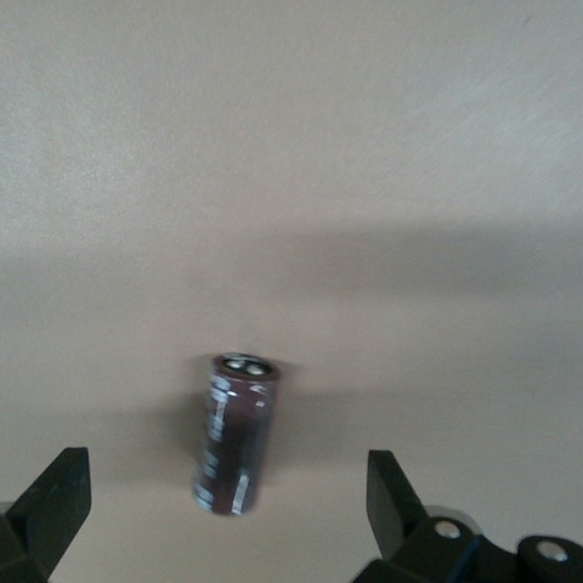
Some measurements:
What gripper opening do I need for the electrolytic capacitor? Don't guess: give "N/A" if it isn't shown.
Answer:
2.6 centimeters
